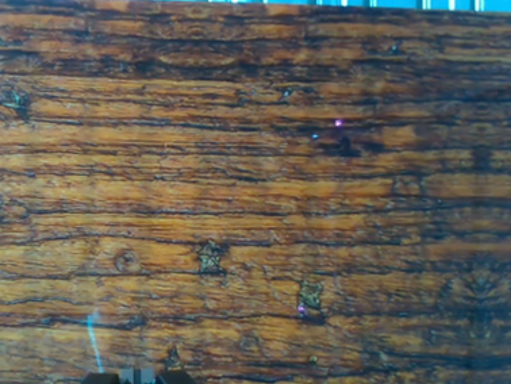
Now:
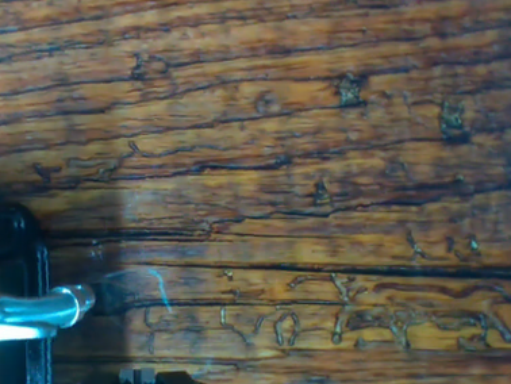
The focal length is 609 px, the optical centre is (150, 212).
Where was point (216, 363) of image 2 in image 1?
out of view
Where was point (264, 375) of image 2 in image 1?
out of view
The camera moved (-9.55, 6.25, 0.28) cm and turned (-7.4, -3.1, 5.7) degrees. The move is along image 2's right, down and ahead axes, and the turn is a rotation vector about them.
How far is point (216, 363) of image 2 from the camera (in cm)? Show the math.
Match in image 1: out of view, so can't triangulate
Depth by eye ~ 32.5 cm
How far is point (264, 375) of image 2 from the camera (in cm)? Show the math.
Match in image 1: out of view, so can't triangulate
Depth by eye ~ 32.4 cm
